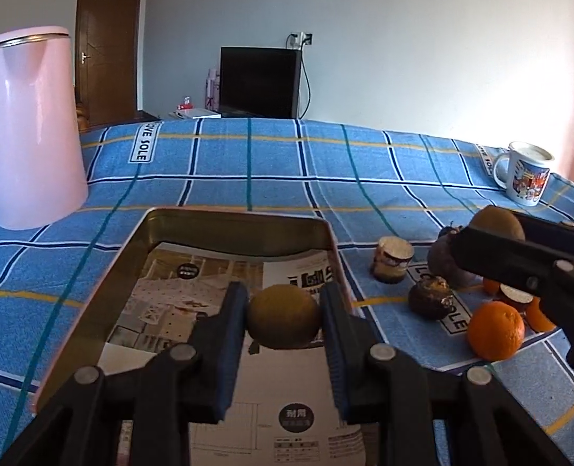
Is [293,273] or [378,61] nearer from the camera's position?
[293,273]

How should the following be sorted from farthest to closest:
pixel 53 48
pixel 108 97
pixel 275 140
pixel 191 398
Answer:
pixel 108 97
pixel 275 140
pixel 53 48
pixel 191 398

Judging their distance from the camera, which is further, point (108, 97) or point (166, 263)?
point (108, 97)

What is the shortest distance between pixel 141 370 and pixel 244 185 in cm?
34.8

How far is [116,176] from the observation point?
15.28 inches

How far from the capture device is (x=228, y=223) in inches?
10.15

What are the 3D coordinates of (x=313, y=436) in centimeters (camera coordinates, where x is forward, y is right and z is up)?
(14.4, 1.4, -10.7)

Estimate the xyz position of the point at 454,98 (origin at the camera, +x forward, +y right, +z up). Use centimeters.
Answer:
(113.5, 70.9, 55.5)

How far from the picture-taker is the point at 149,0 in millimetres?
3037

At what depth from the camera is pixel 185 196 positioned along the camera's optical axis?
367 millimetres

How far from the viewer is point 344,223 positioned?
0.346m

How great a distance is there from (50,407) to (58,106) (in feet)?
1.079

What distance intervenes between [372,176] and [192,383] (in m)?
0.433

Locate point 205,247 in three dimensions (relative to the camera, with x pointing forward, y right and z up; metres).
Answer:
(0.271, -0.070, -0.013)

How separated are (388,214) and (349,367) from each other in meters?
0.321

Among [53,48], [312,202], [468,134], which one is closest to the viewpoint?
[53,48]

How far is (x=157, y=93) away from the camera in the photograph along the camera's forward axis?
3.393m

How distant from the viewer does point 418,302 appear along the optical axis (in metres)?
0.229

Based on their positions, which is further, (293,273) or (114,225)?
(114,225)

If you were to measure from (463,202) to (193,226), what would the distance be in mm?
383

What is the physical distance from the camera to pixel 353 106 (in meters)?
1.532

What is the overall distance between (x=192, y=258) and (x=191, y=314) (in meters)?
0.061

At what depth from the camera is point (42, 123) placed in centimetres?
24.7
